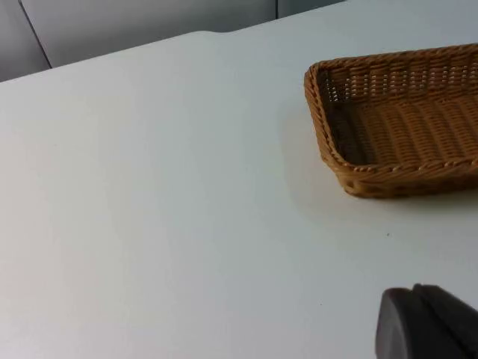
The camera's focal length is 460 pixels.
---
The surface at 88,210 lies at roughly 53 cm from the camera.
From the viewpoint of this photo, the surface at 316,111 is 52 cm away.
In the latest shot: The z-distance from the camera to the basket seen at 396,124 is 56 cm.
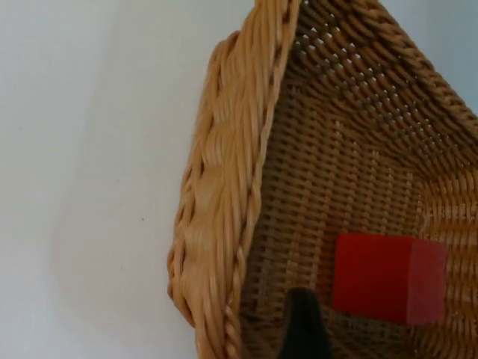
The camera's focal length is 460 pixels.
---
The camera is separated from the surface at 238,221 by 14 cm.
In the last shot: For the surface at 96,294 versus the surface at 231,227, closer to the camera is the surface at 231,227.
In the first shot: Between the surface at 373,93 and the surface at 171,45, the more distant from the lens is the surface at 171,45.
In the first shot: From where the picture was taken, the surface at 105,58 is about 74 cm away.
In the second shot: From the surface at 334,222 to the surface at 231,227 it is 14 cm.
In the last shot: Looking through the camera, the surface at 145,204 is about 21 cm away.
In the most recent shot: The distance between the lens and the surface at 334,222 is 27 cm.
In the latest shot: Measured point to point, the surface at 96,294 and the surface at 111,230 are 3 cm apart.
